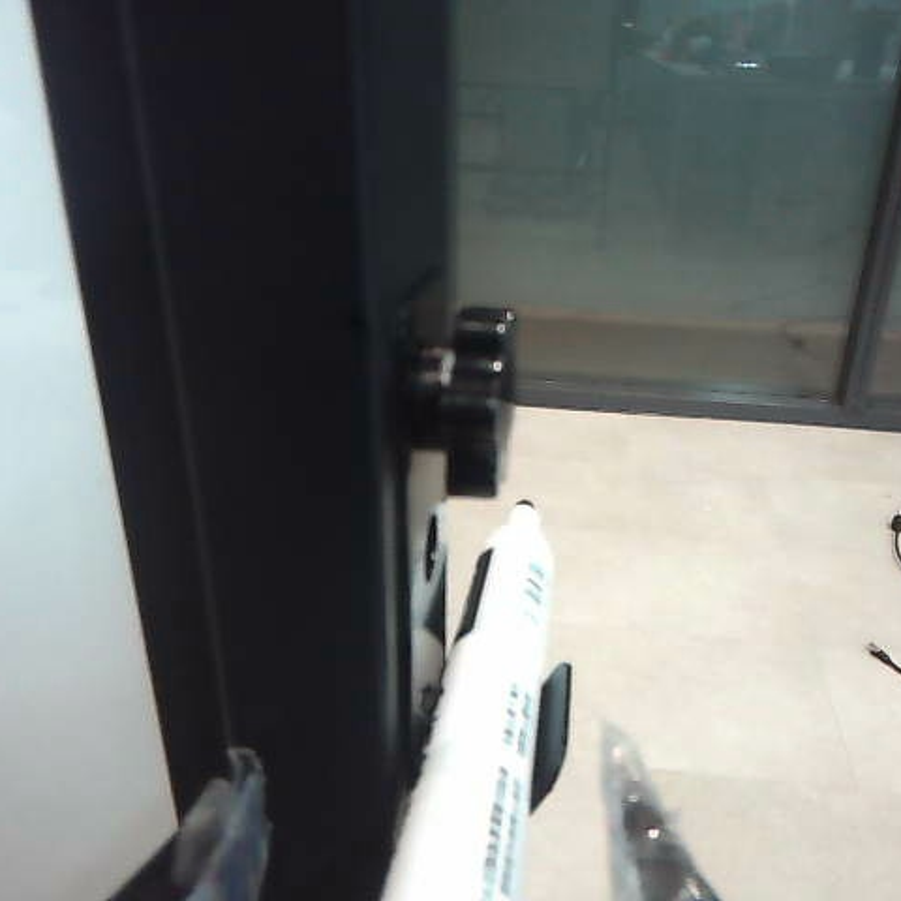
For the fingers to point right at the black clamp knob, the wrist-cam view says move up.
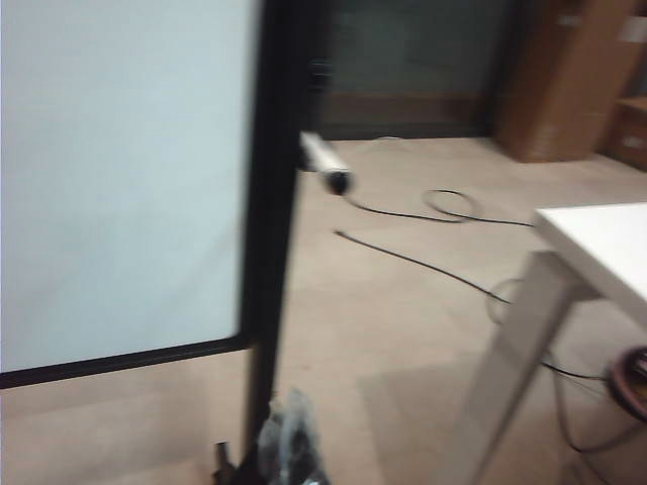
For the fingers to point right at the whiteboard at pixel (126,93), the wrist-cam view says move up.
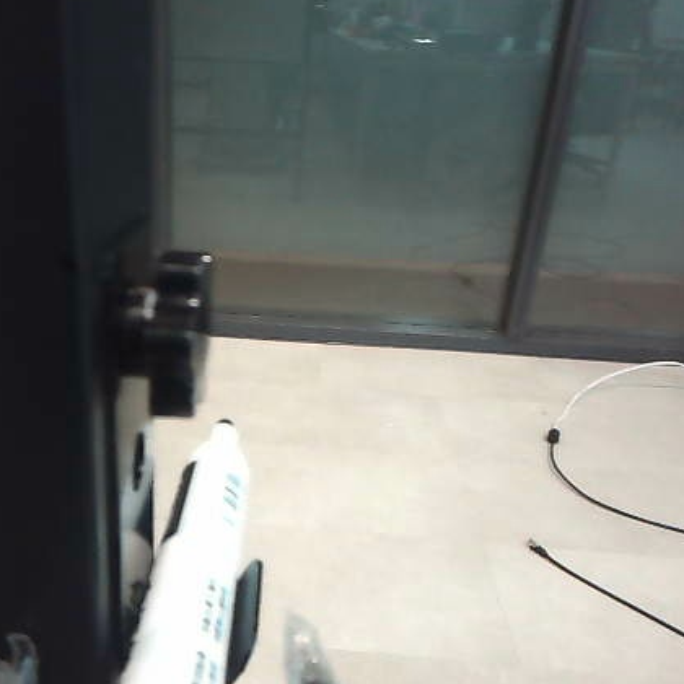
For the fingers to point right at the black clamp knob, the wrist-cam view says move up.
